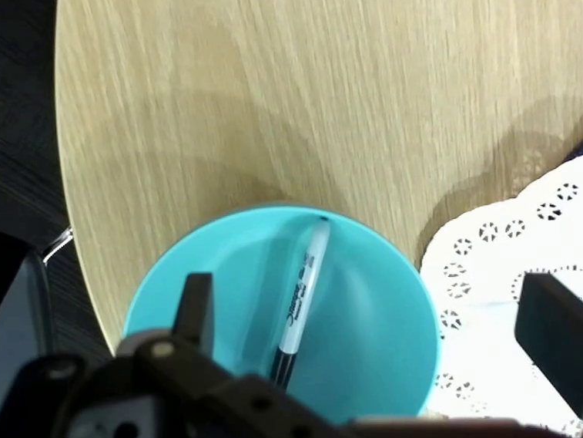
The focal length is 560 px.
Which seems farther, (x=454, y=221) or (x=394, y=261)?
(x=454, y=221)

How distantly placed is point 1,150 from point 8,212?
0.122 m

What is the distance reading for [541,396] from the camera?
15.41 inches

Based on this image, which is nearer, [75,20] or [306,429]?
[306,429]

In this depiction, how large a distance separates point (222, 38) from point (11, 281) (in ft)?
1.073

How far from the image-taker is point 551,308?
145mm

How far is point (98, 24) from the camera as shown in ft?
0.984

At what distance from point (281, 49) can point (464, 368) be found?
23.7 cm

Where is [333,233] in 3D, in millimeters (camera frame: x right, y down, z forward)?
(24, 8, 335)

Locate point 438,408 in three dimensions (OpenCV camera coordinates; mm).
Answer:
(100, 130, 391)

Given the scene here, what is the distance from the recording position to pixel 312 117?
32.5 cm

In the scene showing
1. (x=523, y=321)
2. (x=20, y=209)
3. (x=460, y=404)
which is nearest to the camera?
(x=523, y=321)

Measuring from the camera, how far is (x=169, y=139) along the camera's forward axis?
12.69 inches

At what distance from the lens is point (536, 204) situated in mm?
345

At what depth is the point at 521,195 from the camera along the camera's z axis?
344mm

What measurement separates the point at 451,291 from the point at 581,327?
0.772ft

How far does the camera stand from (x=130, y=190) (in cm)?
32.9

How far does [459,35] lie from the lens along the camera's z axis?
317 millimetres

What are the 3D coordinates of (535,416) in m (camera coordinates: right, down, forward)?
(0.167, 0.136, 0.397)

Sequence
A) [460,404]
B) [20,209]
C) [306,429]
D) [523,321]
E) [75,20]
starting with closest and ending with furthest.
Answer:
[306,429] → [523,321] → [75,20] → [460,404] → [20,209]

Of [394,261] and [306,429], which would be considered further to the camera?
[394,261]

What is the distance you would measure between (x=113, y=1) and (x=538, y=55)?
233 millimetres

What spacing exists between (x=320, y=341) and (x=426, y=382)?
0.076 meters
